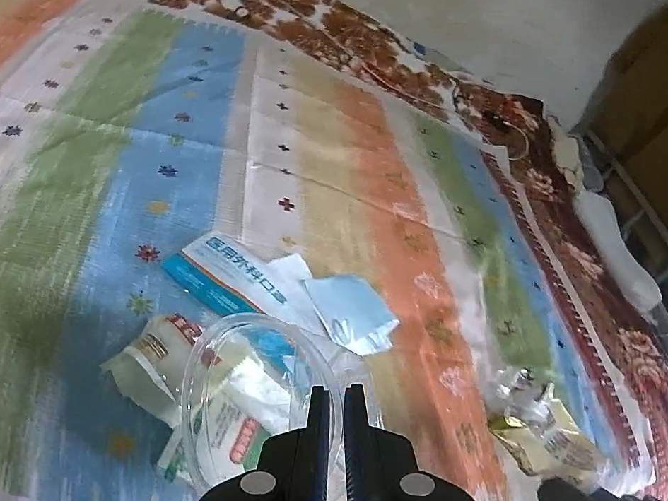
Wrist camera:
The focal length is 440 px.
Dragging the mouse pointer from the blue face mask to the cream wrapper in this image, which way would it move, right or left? left
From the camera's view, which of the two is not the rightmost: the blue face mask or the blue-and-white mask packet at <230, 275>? the blue-and-white mask packet
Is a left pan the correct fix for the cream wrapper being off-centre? yes
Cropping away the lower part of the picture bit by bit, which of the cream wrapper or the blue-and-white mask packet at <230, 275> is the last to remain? the blue-and-white mask packet
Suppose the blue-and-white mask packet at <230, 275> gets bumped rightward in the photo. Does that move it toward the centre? yes
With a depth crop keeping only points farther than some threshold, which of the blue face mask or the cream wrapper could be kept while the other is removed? the blue face mask
